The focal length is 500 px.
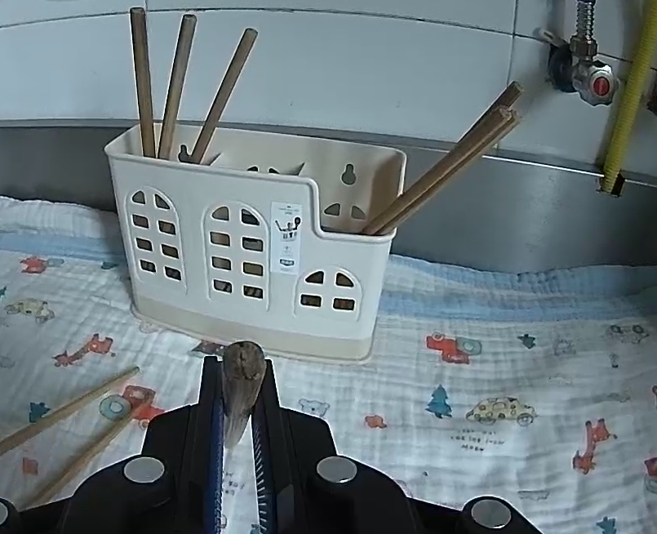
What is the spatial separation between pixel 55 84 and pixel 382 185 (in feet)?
1.152

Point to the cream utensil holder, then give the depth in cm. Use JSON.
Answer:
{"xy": [257, 248], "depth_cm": 31.8}

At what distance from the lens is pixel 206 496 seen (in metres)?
0.073

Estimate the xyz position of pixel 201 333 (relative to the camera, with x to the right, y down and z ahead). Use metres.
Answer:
(-0.096, 0.051, 0.371)

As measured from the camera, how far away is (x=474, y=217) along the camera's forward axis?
1.511ft

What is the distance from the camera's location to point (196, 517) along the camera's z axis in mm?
70

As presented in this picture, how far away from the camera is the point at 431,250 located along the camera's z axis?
482 mm

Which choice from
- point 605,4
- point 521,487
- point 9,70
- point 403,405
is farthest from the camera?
point 9,70

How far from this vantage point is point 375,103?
43.7cm

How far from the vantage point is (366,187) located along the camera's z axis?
1.141 ft

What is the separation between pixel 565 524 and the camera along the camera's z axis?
0.256m

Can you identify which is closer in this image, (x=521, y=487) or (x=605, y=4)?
(x=521, y=487)

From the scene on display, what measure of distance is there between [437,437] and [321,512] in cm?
25.7

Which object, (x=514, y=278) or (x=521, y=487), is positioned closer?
(x=521, y=487)

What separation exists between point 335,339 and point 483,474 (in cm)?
14.1

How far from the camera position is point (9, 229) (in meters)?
0.457

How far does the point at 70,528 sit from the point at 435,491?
26.2 cm

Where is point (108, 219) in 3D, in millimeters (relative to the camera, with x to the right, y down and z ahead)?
(-217, -47, 464)
